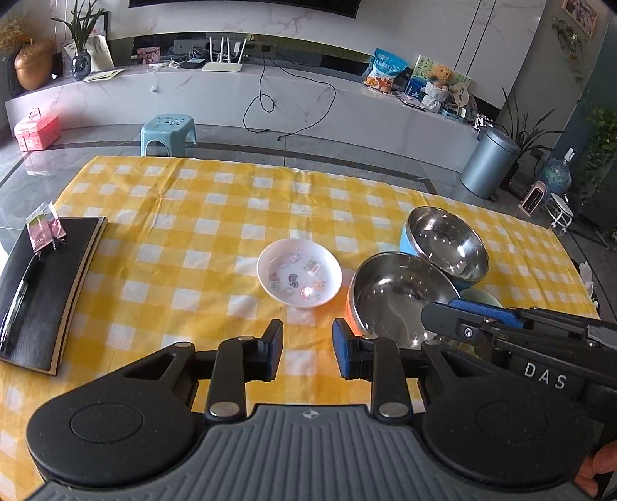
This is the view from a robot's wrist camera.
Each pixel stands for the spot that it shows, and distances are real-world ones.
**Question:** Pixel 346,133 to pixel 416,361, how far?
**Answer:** It's about 150.4 centimetres.

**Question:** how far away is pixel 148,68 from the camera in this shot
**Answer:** 110.7 centimetres or so.

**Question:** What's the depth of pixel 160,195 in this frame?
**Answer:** It's 37.3 centimetres away.

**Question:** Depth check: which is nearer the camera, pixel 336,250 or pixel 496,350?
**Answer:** It's pixel 496,350.

